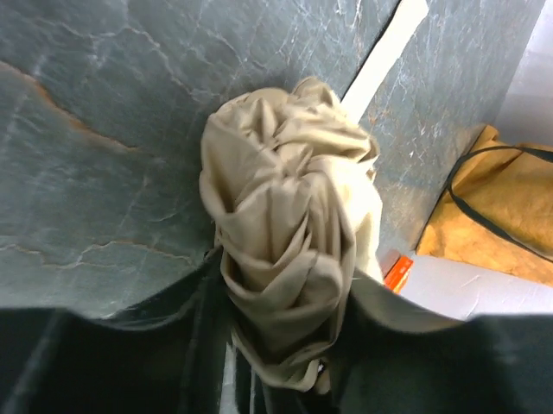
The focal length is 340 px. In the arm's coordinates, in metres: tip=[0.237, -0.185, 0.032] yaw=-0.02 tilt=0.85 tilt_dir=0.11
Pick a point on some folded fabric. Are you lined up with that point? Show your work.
Folded fabric: pixel (289, 216)
Spot straight below the gripper: (234, 223)
Error right in the picture ≈ -0.015 m, after correcting for the viewing angle (in raw pixels, the point is right of the landing spot)
Error up in the picture ≈ 0.047 m
Picture right, in the arm's axes = (cos(yaw), sin(yaw)) = (cos(-0.02), sin(-0.02)) = (1.000, -0.020)
Picture up, in the arm's axes = (-sin(yaw), cos(yaw)) = (0.020, 1.000)
Move = error right × picture right + error up × picture up = -0.015 × (1.000, -0.020) + 0.047 × (0.020, 1.000) = (-0.014, 0.047) m
Target = tip + move = (0.237, -0.185) + (-0.014, 0.047) = (0.223, -0.138) m
Distance to move = √((-0.014)² + 0.047²) = 0.049 m
Lined up (within 0.02 m)? 0.049 ≥ 0.02, so no
